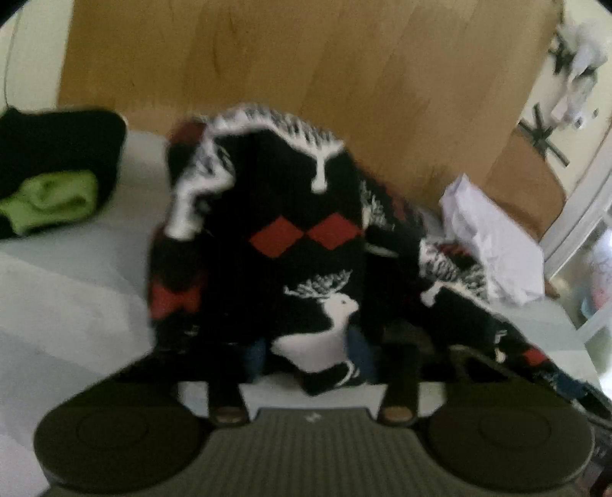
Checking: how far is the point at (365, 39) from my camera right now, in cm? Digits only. 29.9
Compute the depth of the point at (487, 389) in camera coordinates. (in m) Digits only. 0.066
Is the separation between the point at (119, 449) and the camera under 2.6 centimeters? No
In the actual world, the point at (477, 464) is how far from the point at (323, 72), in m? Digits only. 0.421
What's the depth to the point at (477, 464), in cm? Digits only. 4.0
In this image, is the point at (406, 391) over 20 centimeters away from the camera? No
